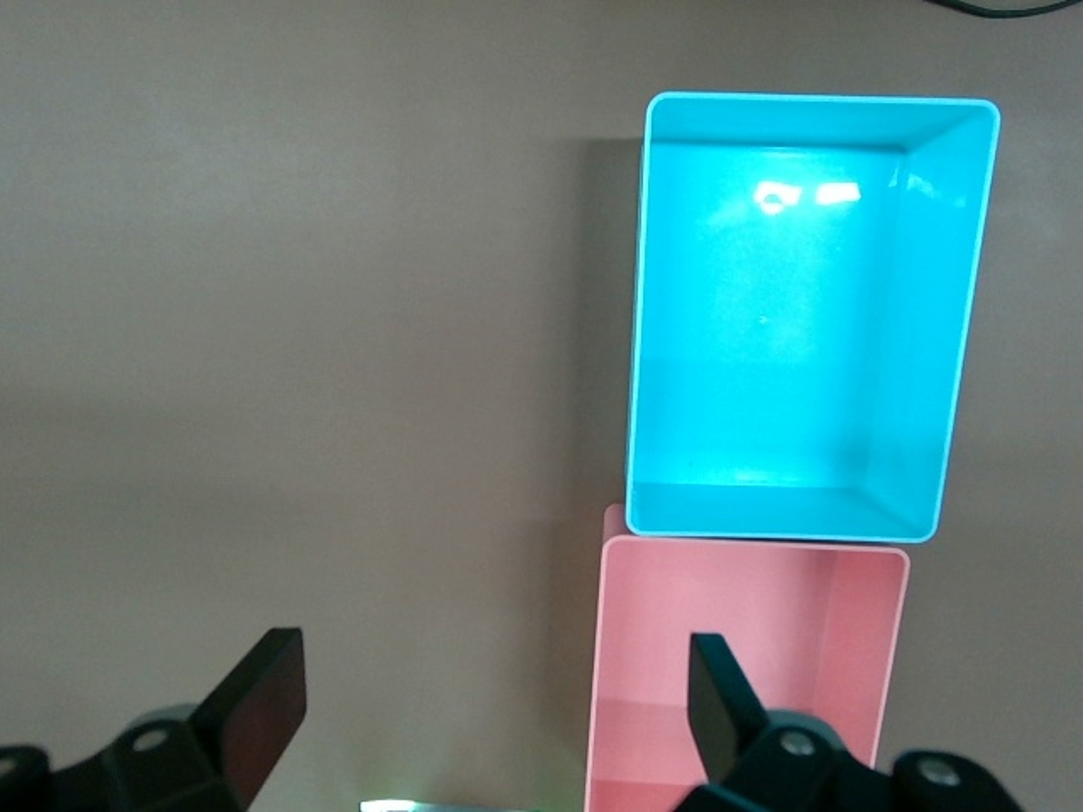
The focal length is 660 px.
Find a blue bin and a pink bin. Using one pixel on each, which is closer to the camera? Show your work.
Blue bin: at (809, 224), depth: about 54.6 cm
Pink bin: at (806, 613), depth: about 61.8 cm
Depths: 54.6 < 61.8
Closer: blue bin
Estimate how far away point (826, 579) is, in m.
0.611
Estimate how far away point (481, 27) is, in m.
0.520
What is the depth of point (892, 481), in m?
0.546
